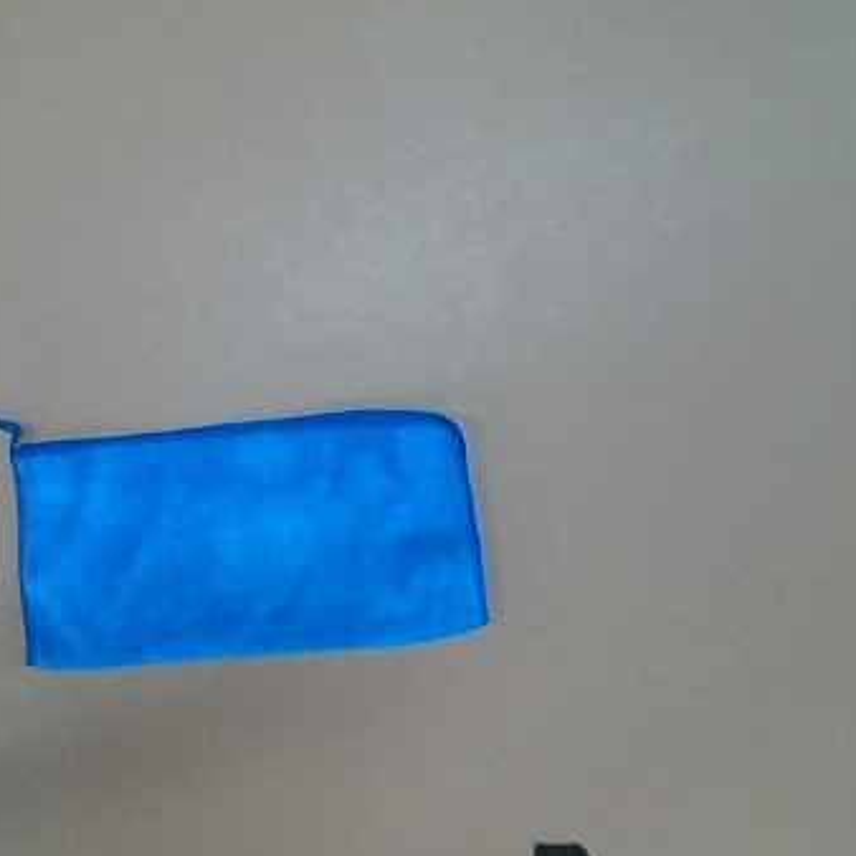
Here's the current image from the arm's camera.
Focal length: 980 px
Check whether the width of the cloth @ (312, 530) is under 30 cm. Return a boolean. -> True
